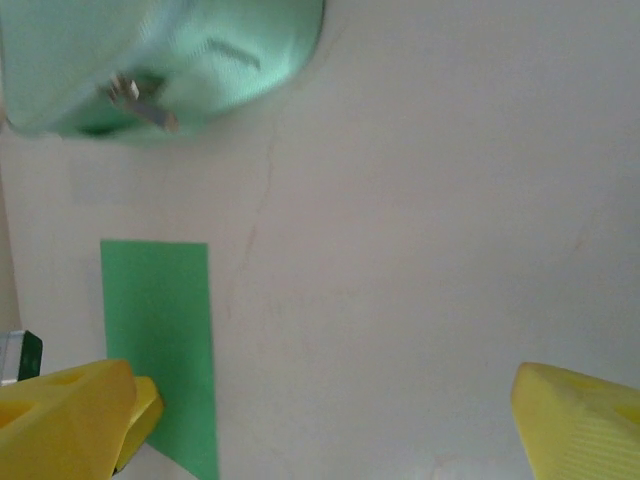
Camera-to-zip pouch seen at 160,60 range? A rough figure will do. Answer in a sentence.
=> Seen from the camera, the zip pouch seen at 160,60 lies at a depth of 188 mm.
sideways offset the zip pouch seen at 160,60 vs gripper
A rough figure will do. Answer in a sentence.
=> Relative to the jaws, the side-to-side position of the zip pouch seen at 160,60 is 79 mm left.
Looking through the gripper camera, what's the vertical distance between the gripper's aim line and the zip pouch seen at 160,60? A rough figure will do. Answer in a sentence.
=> The gripper-frame vertical offset from the gripper line to the zip pouch seen at 160,60 comes out to 65 mm up.
